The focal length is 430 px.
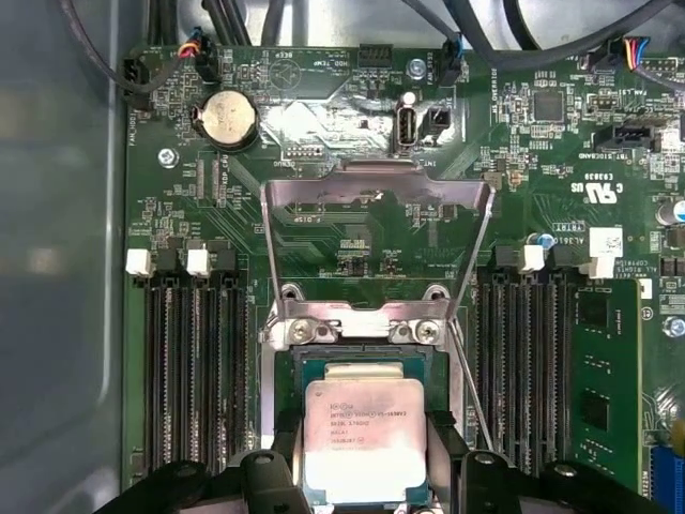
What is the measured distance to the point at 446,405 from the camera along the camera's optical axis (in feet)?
0.52

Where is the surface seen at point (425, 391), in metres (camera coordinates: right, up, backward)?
(0.032, -0.048, -0.157)

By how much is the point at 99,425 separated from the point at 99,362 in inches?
0.86

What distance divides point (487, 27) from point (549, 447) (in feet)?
0.56

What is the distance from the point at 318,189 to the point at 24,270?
8.1 centimetres

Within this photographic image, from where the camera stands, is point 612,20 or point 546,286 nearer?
point 546,286

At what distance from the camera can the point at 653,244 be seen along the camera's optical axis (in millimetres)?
163

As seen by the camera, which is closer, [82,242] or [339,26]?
[82,242]

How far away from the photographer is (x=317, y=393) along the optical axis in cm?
15.2

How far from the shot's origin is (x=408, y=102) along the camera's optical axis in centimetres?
15.1

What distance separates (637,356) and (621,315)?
13mm

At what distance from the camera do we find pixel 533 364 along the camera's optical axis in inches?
6.21

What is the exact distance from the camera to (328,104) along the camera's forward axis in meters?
0.16

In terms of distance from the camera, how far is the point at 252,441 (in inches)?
6.21

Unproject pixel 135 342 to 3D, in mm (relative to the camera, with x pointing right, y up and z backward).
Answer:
(-76, -30, -157)

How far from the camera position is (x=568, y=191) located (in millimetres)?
163

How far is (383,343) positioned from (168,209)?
0.10 m

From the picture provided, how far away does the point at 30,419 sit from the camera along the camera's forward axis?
0.375ft

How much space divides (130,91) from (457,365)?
0.15 m

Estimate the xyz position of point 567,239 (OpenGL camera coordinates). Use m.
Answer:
(0.088, 0.009, -0.163)
